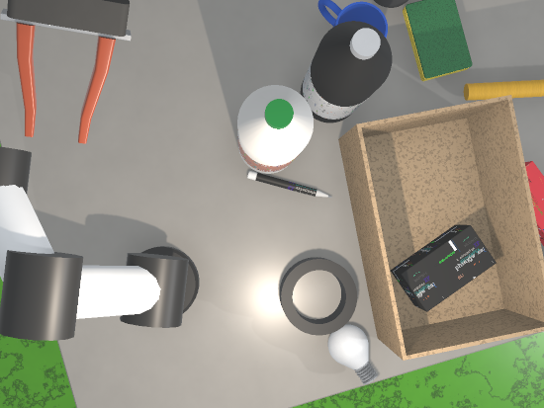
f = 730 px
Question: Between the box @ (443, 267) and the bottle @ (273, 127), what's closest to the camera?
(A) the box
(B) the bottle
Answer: B

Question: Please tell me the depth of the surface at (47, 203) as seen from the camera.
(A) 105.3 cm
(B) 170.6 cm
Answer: A

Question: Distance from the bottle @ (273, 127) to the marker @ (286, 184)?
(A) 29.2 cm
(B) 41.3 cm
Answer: A

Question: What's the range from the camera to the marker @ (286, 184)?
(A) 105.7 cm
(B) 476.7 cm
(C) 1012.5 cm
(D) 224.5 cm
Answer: A

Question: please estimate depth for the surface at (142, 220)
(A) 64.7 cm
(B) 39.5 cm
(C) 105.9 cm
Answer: C

